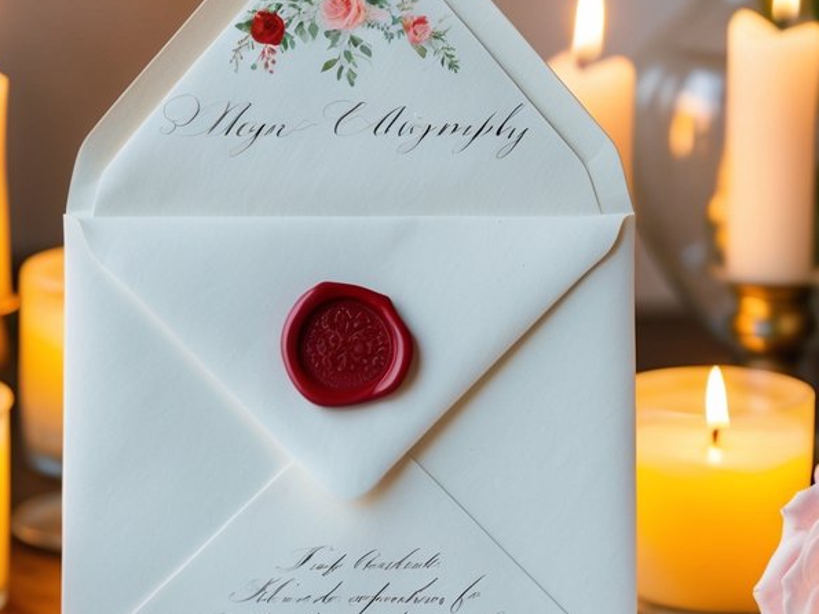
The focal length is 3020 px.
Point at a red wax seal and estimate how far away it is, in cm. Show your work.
Pixel: (344, 346)
Edges: (285, 324), (408, 368)
Apparent size = √((408 − 285)² + (368 − 324)²) = 131 px
Real size ≈ 3.0 cm
Distance = focal length × real size / apparent size = 3020 × 3.0 / 131 = 69.2 cm
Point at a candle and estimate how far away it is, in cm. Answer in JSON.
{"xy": [772, 131], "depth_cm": 82.9}
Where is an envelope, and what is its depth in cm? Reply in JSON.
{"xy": [351, 353], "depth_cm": 68.7}
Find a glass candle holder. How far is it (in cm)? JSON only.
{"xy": [715, 492], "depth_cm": 74.4}
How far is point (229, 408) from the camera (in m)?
0.693
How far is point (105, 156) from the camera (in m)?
0.695
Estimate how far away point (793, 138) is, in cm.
83.0
